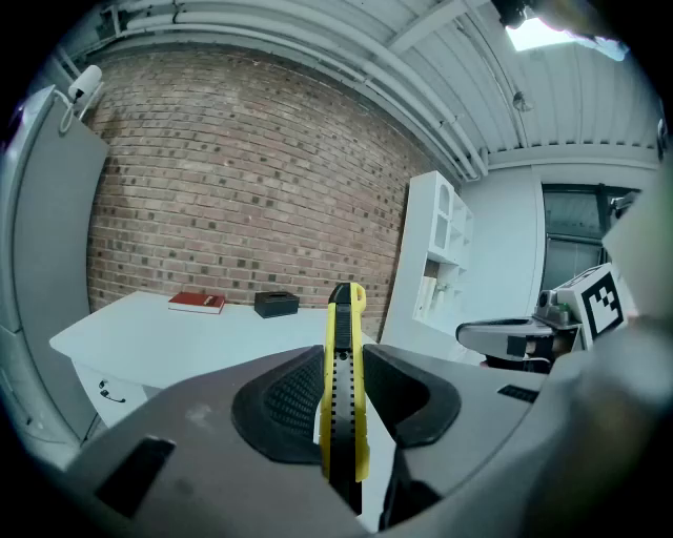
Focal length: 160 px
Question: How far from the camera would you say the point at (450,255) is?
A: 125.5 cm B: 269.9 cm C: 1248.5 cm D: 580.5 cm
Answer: A

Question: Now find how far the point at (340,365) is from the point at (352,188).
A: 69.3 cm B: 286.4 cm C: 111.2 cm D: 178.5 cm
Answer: C

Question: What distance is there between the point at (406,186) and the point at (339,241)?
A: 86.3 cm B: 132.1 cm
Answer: A

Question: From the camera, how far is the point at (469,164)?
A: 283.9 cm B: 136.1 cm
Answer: B

